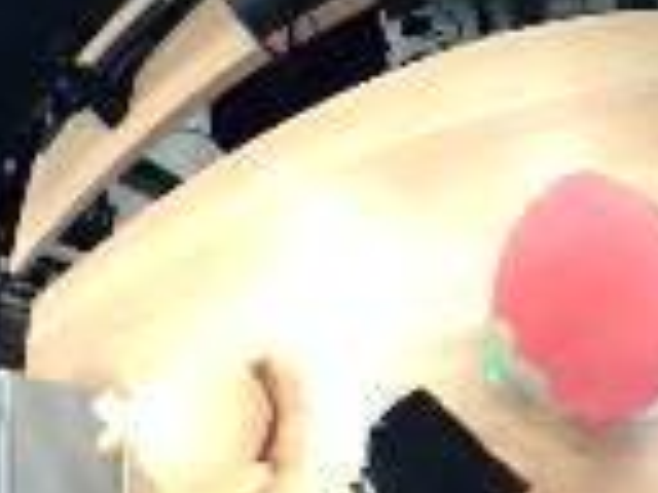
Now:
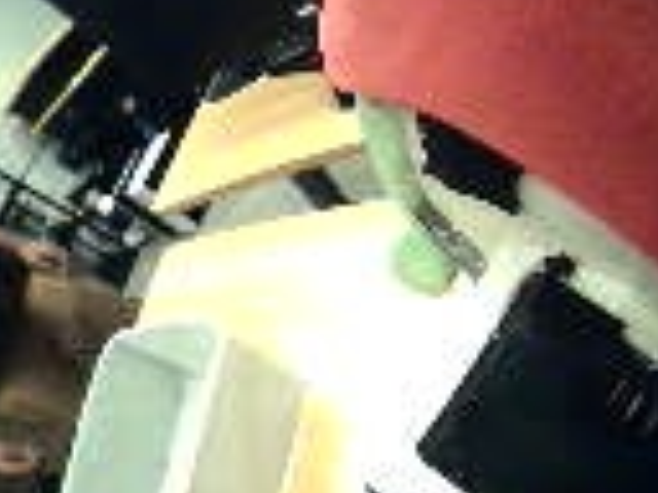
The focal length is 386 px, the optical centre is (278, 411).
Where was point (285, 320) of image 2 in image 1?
[107, 340]
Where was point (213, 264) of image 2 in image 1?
[61, 305]
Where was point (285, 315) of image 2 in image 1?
[106, 335]
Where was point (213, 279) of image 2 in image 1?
[62, 319]
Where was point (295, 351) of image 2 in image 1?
[116, 365]
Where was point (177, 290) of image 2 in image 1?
[43, 337]
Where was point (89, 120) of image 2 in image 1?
out of view
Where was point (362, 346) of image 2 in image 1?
[156, 343]
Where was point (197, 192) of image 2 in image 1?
[33, 245]
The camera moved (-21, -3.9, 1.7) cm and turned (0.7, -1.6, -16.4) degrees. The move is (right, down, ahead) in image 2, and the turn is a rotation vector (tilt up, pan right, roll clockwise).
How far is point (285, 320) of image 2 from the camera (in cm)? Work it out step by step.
In image 1: (107, 340)
Lens distortion: too large to triangulate
Estimated depth: about 53.2 cm
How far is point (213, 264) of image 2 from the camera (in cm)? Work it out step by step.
In image 1: (61, 305)
Lens distortion: too large to triangulate
Estimated depth: about 67.1 cm
